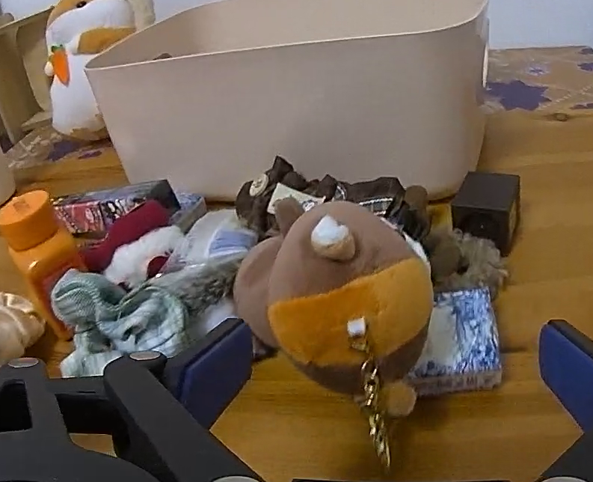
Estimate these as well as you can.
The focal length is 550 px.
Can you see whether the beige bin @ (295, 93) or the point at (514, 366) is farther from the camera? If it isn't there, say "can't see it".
The beige bin @ (295, 93)
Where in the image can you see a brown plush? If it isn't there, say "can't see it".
(344, 307)
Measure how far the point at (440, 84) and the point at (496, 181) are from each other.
2.6 inches
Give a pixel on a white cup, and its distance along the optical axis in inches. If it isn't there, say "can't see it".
can't see it
